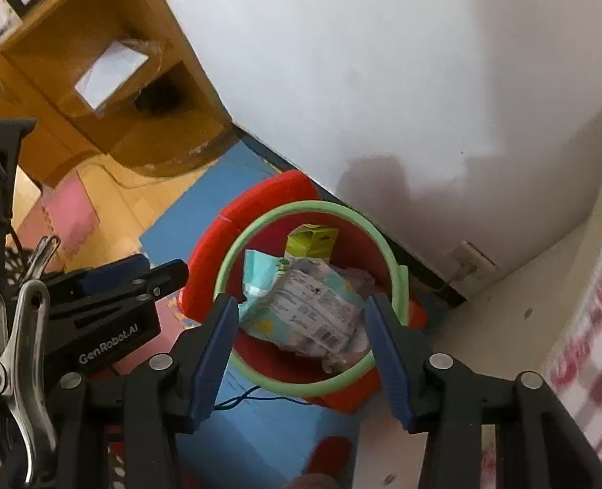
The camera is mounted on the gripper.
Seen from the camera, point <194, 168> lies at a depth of 1.10 m.
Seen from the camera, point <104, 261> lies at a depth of 1.08 m.
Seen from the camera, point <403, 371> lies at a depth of 0.07 m.
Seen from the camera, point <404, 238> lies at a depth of 0.70 m.
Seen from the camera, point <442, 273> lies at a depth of 0.67 m.
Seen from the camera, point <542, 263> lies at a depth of 0.29 m.
